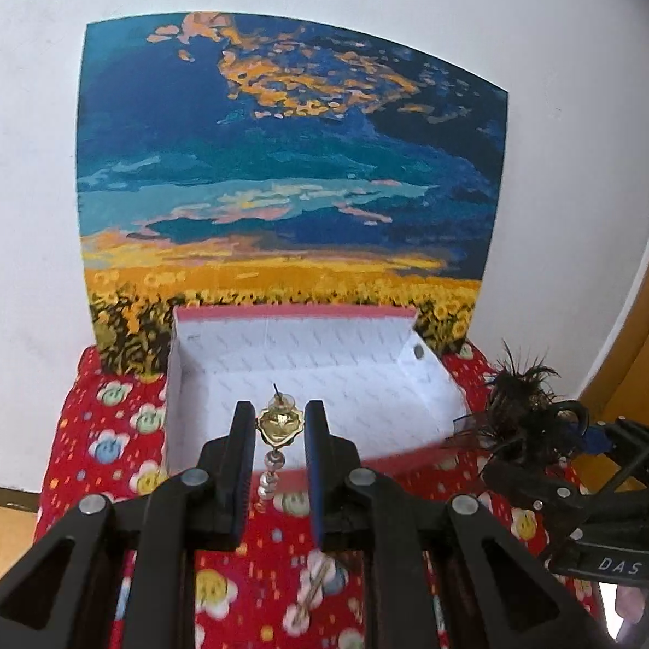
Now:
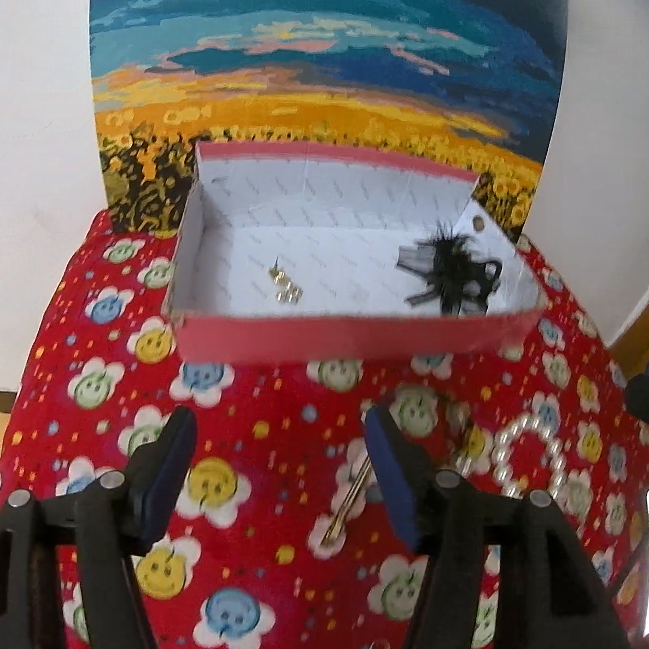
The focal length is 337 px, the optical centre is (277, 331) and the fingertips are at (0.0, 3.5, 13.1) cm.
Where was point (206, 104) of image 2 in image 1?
[181, 270]
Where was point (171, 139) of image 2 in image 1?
[151, 299]
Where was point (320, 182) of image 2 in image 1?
[278, 334]
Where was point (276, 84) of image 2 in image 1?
[240, 251]
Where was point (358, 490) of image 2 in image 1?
[317, 587]
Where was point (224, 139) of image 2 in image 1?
[196, 301]
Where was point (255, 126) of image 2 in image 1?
[223, 289]
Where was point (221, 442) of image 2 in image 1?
[212, 558]
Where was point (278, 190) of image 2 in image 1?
[244, 342]
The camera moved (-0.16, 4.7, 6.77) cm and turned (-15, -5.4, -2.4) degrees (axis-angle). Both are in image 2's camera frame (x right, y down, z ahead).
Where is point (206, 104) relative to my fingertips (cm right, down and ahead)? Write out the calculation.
In image 1: (181, 270)
Lens distortion: too large to triangulate
Depth by eye ≈ 23.5 cm
Right of the camera ≈ -6.0 cm
Down from the camera ≈ -19.3 cm
From the fingertips = (right, down, depth) - fingertips = (-6.0, -19.3, 23.5) - (0.0, 3.5, 13.1) = (-6.0, -22.8, 10.4) cm
Would the fingertips close on that exact spot? no
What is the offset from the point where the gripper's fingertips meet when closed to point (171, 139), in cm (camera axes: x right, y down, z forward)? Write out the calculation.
In image 1: (151, 299)
Lens distortion: too large to triangulate
Depth by eye ≈ 25.3 cm
Right of the camera ≈ -9.4 cm
Down from the camera ≈ -17.1 cm
From the fingertips = (right, down, depth) - fingertips = (-9.4, -17.1, 25.3) - (0.0, 3.5, 13.1) = (-9.4, -20.6, 12.2) cm
Would the fingertips close on that exact spot? no
